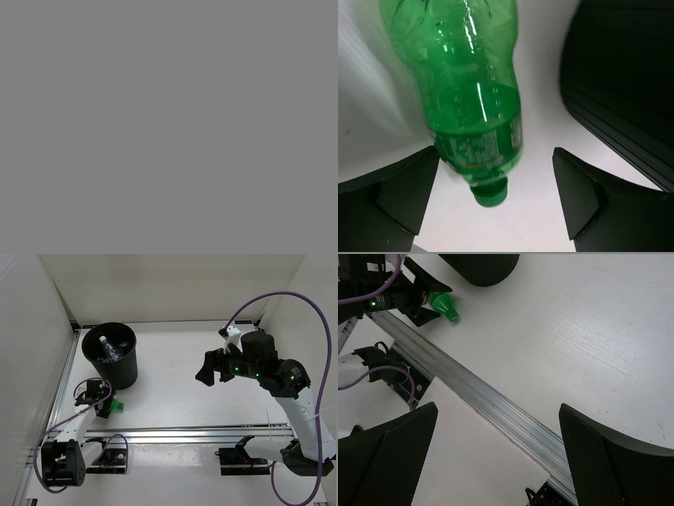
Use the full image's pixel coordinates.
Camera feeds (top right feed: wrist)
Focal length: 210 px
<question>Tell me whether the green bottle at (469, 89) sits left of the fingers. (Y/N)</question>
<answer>Y</answer>
